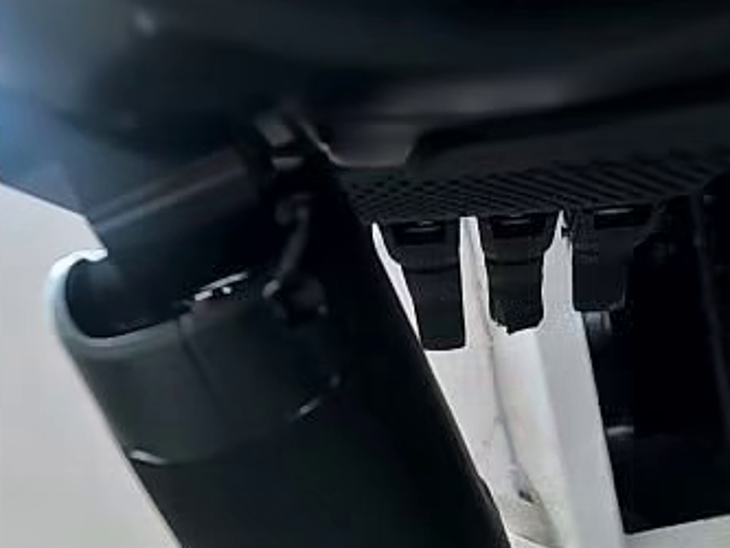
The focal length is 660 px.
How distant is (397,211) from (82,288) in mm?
38

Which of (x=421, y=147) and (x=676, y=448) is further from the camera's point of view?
(x=676, y=448)

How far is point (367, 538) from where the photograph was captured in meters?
0.06

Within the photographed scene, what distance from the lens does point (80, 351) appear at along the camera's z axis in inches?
2.33

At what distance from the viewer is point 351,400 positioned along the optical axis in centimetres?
6.2

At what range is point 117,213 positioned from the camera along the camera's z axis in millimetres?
58

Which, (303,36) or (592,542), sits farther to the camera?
(592,542)

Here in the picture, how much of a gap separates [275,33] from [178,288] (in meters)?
0.02

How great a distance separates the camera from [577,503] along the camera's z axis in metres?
0.45

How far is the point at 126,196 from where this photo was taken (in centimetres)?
5.8

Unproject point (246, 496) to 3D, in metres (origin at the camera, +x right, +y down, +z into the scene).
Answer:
(-0.011, 0.021, 0.061)

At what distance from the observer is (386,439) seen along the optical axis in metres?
0.06

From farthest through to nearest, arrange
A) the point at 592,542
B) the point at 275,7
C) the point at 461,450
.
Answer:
the point at 592,542
the point at 461,450
the point at 275,7

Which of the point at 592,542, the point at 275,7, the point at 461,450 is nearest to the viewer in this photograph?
the point at 275,7

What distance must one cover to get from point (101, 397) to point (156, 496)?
0.01 metres

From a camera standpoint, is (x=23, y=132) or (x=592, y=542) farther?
(x=592, y=542)

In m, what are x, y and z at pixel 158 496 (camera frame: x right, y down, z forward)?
(-0.020, 0.021, 0.063)

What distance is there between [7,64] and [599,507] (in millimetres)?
476

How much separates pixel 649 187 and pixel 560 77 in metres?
0.03

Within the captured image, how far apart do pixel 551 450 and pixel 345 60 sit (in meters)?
0.45

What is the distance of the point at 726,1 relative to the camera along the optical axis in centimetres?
4.9

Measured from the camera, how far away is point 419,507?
0.07 m

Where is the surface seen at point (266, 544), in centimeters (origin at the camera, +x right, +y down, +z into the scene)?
(-1.0, 2.7, 6.3)
